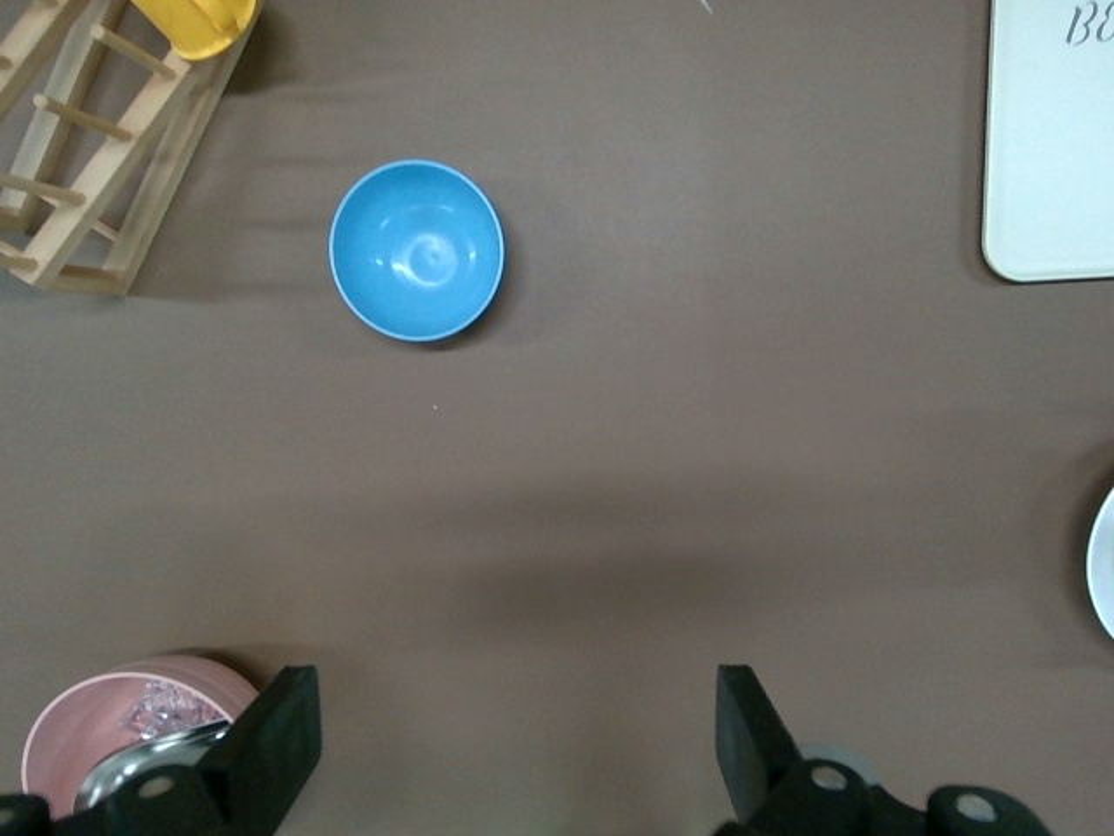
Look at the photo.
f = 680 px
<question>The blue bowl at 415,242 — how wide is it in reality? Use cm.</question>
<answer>around 13.2 centimetres</answer>
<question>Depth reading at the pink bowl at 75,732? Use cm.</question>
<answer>around 57.7 centimetres</answer>
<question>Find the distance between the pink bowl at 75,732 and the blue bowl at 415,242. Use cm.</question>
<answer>around 51.2 centimetres</answer>
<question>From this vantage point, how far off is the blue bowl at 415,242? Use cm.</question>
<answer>around 54.4 centimetres</answer>
